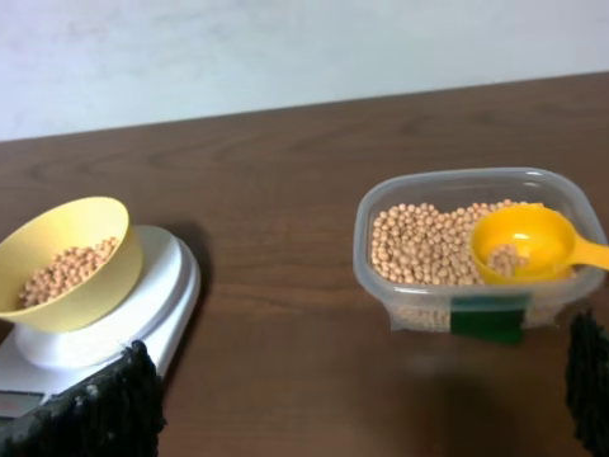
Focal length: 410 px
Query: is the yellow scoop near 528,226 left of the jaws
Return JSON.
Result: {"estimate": false}
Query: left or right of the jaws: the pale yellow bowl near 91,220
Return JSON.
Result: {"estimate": "left"}
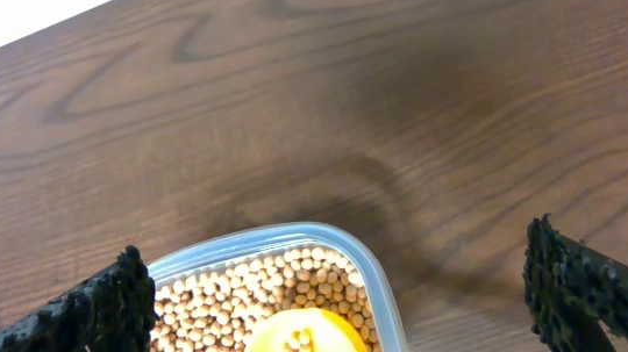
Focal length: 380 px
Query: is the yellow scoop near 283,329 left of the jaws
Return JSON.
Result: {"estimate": true}
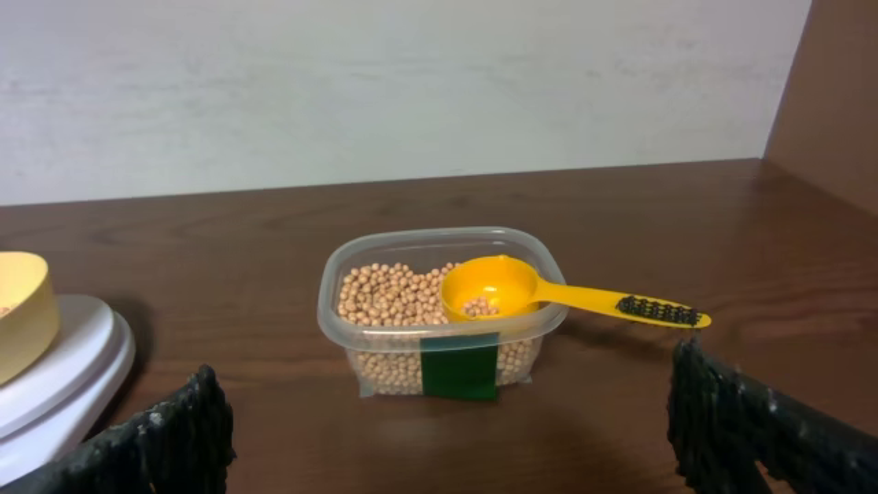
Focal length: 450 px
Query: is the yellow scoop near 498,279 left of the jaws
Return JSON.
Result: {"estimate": false}
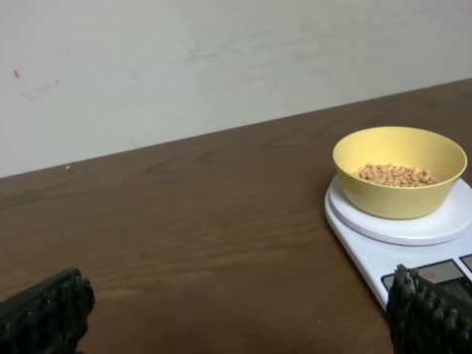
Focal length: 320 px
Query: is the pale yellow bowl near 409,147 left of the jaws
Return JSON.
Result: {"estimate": false}
